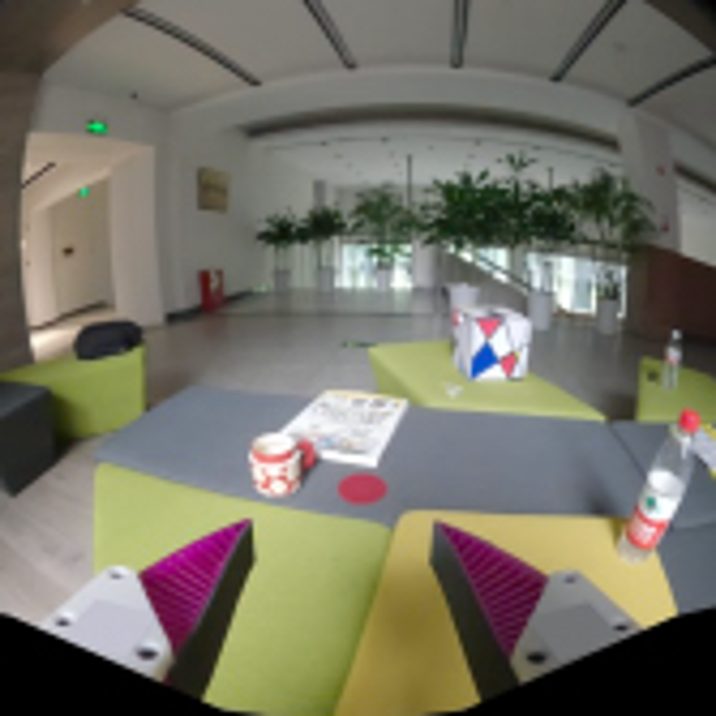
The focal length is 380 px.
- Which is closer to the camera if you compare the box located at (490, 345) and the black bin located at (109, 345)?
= box
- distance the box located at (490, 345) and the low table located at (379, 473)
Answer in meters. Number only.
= 0.63
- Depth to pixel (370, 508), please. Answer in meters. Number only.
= 0.62
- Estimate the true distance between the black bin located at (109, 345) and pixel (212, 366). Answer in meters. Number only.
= 1.16
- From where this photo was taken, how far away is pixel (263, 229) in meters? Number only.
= 6.66
